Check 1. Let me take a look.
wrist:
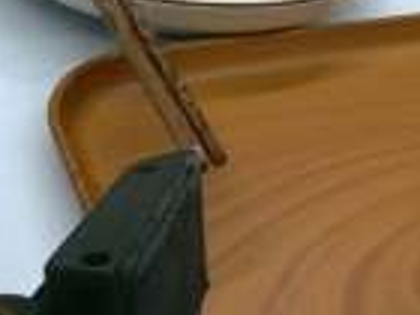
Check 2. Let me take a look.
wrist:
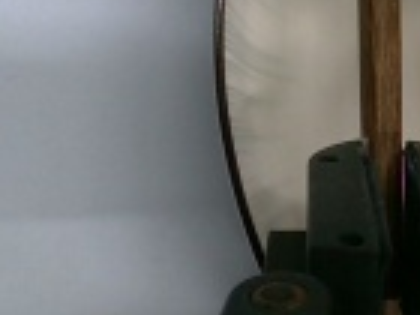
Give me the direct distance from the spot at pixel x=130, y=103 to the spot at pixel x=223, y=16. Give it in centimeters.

3.4 centimeters

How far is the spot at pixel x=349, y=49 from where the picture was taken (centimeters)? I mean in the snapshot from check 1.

26.6 centimeters

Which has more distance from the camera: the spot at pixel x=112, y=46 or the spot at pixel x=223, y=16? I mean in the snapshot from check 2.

the spot at pixel x=112, y=46

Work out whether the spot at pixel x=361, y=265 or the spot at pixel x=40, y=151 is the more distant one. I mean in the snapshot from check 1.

the spot at pixel x=40, y=151

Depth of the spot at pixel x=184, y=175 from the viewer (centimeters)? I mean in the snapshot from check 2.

12.9 centimeters

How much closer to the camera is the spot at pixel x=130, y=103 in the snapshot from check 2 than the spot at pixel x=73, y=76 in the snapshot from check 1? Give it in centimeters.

9.4 centimeters

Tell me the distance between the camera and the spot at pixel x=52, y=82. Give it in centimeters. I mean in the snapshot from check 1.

24.0 centimeters

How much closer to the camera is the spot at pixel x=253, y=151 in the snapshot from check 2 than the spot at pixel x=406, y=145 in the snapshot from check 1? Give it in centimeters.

11.4 centimeters

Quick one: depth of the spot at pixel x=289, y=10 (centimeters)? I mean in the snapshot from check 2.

12.4 centimeters

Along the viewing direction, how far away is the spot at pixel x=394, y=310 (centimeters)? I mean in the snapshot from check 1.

17.5 centimeters

